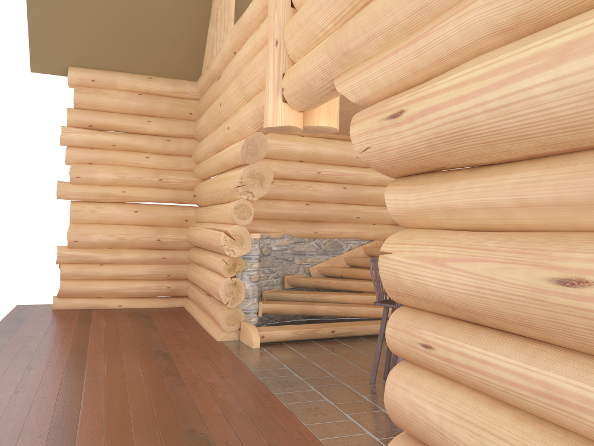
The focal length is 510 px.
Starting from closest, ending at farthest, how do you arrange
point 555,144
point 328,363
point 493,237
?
point 555,144 < point 493,237 < point 328,363

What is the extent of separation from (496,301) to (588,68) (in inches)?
37.4

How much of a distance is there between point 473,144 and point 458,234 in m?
0.44

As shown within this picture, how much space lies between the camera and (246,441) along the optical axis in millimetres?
3849

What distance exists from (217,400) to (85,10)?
7199 mm

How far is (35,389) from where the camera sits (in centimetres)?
488

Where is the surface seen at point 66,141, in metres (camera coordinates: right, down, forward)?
(-4.12, -1.45, 9.19)

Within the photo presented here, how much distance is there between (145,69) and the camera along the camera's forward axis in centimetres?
966

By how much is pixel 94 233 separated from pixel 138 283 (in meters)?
1.22

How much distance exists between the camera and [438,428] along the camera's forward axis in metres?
2.46

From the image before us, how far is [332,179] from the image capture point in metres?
9.06

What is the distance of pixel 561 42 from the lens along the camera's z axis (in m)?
1.87

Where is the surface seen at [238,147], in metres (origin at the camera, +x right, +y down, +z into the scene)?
(-0.74, -0.96, 6.55)

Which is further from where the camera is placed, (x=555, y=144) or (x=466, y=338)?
(x=466, y=338)

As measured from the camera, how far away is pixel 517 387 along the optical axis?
6.72ft

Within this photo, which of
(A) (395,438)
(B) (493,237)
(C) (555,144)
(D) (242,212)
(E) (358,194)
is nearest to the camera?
(C) (555,144)

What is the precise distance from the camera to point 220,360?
611 centimetres

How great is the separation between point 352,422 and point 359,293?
13.9 feet

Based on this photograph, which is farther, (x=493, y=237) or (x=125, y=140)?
(x=125, y=140)

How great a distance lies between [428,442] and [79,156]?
8458mm

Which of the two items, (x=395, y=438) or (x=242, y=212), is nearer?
(x=395, y=438)

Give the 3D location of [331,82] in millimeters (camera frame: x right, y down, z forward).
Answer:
(276, -1127, 4121)

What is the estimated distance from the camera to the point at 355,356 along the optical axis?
6520mm
